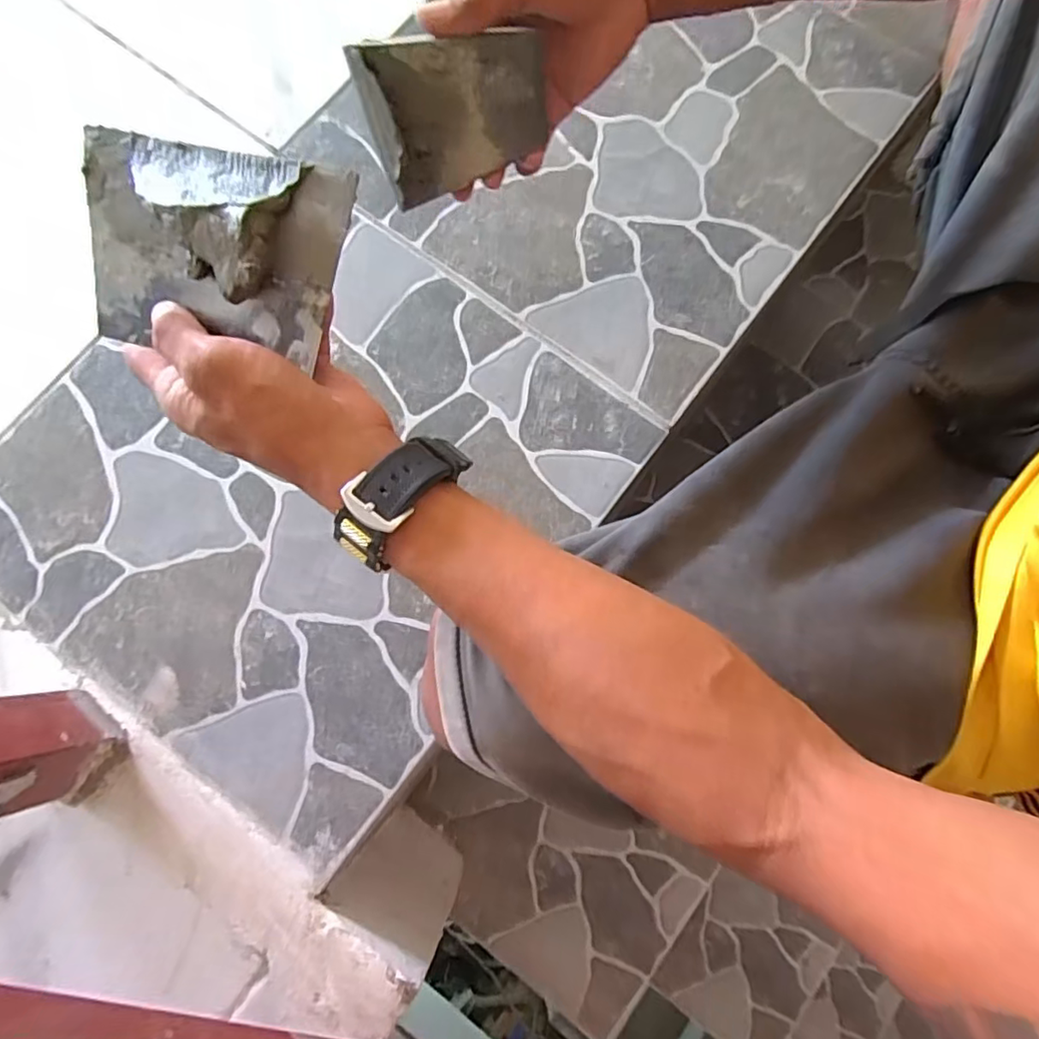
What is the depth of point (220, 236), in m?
0.255
